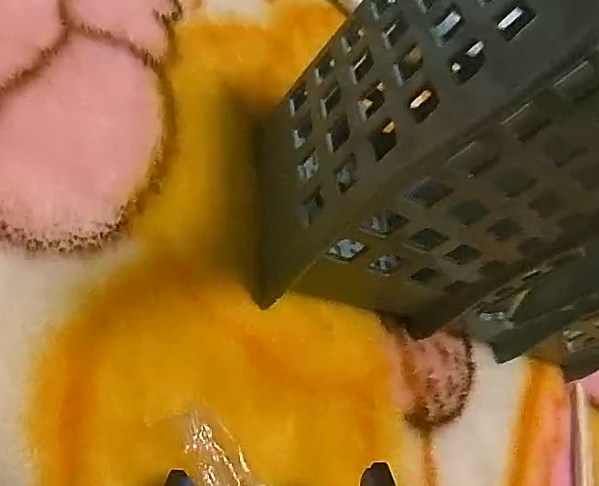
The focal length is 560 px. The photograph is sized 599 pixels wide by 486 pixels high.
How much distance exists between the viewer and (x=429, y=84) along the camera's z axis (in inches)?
4.61

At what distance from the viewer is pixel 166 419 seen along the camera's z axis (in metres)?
0.12

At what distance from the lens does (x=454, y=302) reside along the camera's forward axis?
0.556 feet

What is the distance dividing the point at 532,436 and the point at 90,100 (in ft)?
0.64

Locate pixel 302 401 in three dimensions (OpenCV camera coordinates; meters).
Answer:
(0.001, 0.041, 0.143)

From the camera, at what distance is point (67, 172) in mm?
135

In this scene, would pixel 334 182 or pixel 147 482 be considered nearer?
pixel 147 482

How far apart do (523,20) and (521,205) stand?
47mm

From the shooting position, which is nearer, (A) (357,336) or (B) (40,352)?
(B) (40,352)

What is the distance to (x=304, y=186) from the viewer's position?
0.15 m

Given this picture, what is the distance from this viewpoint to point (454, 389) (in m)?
0.18

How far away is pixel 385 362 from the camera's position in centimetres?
16.7

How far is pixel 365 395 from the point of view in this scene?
0.16m

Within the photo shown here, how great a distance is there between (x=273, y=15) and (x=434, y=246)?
0.14 m

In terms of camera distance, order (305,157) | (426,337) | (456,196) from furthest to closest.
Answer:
(426,337), (305,157), (456,196)

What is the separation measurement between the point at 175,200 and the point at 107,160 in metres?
0.02

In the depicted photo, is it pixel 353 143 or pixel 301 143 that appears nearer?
pixel 353 143

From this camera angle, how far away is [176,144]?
0.528ft

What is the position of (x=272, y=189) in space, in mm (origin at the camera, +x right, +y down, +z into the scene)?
(-8, -16, 165)

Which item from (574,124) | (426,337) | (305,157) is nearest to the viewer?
(574,124)

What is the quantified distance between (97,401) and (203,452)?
2.7cm

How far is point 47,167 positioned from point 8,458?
7.3cm

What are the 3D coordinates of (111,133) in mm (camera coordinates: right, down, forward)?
(-51, -32, 149)
